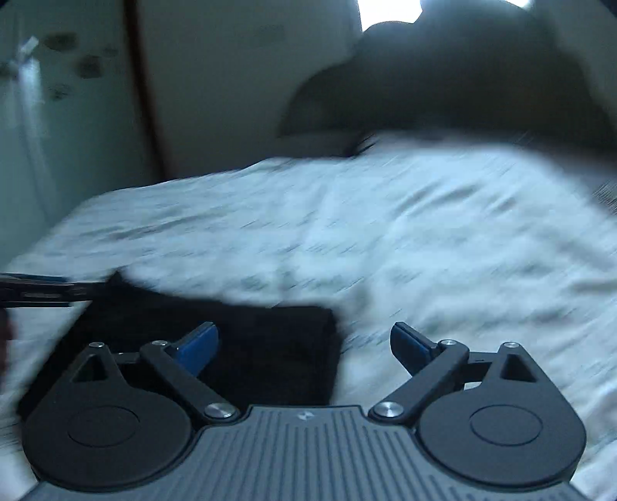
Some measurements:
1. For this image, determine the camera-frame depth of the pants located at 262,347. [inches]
7 inches
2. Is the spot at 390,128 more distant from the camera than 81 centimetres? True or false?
true
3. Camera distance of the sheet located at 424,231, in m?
0.28 metres
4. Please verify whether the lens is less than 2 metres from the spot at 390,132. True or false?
true
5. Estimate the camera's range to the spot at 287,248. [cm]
30 centimetres
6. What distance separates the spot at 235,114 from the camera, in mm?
1312 millimetres
